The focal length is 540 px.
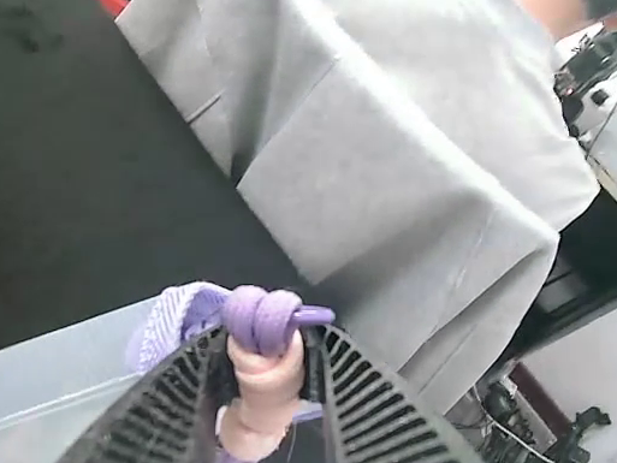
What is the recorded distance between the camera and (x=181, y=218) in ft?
1.55

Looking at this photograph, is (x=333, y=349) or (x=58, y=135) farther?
(x=58, y=135)

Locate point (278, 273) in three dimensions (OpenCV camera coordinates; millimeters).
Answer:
(-28, 39, 499)

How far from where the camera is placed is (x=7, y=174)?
40.6cm

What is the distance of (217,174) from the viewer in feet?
1.74

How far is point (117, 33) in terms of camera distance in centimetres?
56.7

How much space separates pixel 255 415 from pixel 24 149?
37.7 cm

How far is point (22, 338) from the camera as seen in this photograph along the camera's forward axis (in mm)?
344

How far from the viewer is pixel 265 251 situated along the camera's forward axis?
0.51 m

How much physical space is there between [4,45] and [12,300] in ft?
0.81

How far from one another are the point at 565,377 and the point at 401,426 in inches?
67.67

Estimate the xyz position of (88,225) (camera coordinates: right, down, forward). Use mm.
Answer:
(-167, -4, 417)

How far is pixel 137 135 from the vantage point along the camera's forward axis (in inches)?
19.73

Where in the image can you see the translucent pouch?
(34, 392)

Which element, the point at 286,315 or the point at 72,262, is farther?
the point at 72,262

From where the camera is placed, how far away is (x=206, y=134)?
55.4 centimetres

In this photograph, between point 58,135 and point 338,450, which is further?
point 58,135

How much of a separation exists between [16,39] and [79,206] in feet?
0.60
